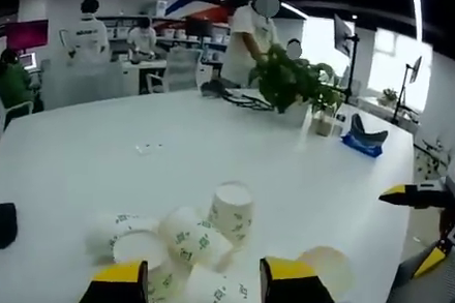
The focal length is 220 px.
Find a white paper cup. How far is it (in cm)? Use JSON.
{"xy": [231, 213], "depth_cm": 26.6}
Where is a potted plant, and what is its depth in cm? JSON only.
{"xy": [291, 84], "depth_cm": 71.8}
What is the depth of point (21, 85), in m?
1.441
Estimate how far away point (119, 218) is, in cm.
24.7
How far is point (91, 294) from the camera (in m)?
0.069
